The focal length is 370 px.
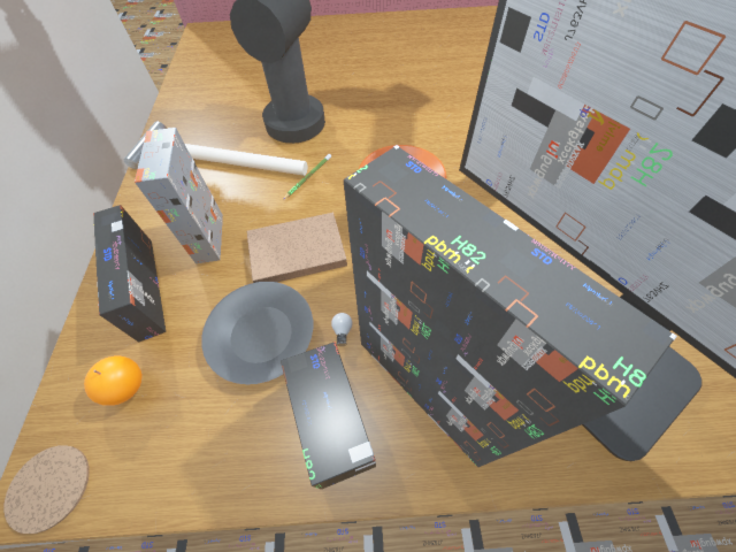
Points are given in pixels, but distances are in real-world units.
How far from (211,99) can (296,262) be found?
1.682ft

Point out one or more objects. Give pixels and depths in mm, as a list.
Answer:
- coaster [46,489]: 425 mm
- box [485,314]: 217 mm

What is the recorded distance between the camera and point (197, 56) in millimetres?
920

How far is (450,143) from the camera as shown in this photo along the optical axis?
72.7cm

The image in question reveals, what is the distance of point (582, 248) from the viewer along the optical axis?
40.7cm

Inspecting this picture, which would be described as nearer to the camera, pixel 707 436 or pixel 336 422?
pixel 336 422

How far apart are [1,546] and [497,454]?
815 mm

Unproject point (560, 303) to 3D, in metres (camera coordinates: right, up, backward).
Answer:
(0.103, -0.014, -0.200)

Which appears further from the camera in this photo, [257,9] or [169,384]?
[257,9]

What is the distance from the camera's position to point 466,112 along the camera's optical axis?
77.7cm

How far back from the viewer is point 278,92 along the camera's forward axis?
67.3 cm

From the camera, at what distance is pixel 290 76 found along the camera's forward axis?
650 mm

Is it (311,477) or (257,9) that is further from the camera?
(257,9)

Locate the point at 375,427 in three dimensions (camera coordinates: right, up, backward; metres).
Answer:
(0.009, -0.184, -0.455)

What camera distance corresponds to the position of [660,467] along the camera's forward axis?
424mm

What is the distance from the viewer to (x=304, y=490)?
0.421 meters

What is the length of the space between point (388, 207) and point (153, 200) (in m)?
0.369

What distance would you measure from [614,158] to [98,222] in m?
0.628
